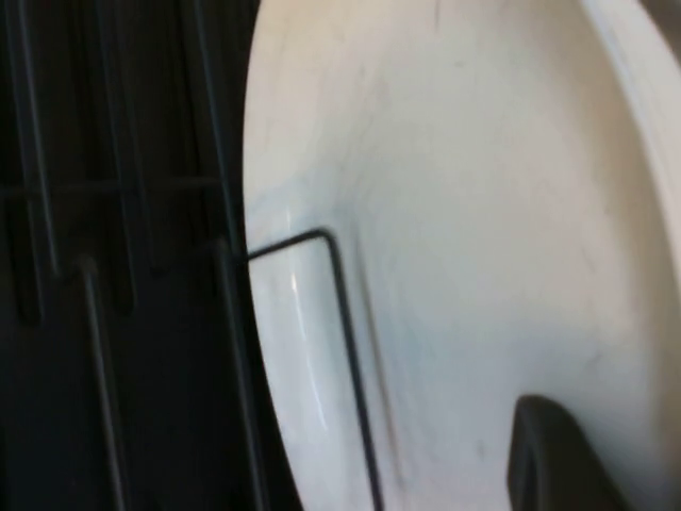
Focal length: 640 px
### Which of point column 577, row 407 and point column 545, row 464 is the camera farther from? Tell me briefly.
Looks like point column 577, row 407.

### How far is point column 545, row 464 to point column 577, row 407? (Unit: meters) Answer in a sentence.
That's roughly 0.024 meters.

